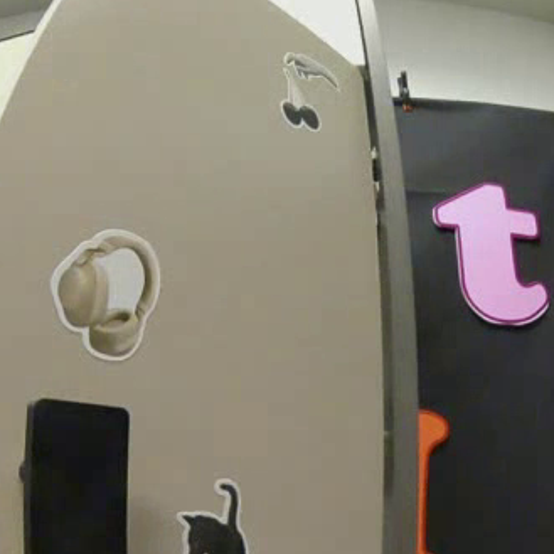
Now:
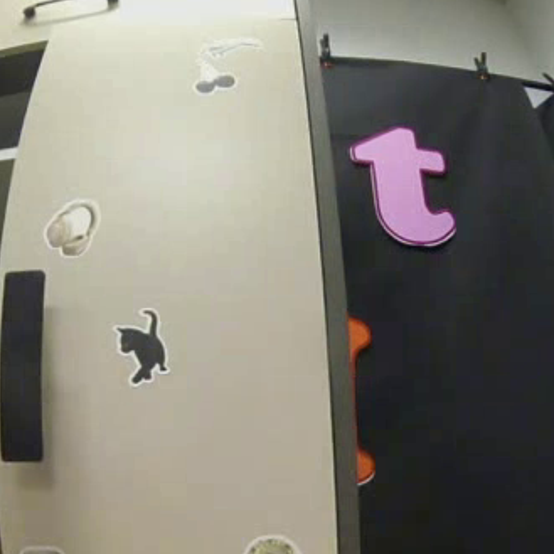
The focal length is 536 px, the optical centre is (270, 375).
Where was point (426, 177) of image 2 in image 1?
[517, 243]
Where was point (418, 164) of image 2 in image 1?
[508, 227]
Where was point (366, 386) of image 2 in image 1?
[439, 487]
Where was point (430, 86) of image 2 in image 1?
[518, 132]
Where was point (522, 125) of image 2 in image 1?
out of view
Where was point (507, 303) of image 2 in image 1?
out of view
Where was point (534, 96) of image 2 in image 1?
out of view
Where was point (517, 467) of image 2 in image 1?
out of view
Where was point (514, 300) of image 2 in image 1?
out of view
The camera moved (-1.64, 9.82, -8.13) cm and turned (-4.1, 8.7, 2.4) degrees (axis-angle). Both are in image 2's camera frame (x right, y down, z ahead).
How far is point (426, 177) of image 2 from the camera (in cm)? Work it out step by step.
In image 1: (517, 243)
Lens distortion: too large to triangulate
Estimated depth ≈ 94.1 cm
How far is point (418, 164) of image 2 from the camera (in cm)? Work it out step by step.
In image 1: (508, 227)
Lens distortion: too large to triangulate
Estimated depth ≈ 93.4 cm
